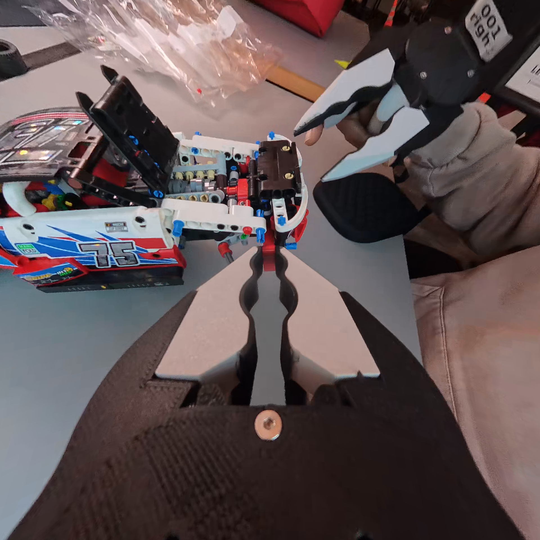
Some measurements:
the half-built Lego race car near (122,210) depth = 0.128 m
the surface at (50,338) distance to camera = 0.167 m
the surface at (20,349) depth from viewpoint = 0.159 m
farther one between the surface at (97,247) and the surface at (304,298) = The surface at (97,247)
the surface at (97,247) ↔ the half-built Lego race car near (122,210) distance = 0.033 m
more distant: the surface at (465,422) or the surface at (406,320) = The surface at (406,320)
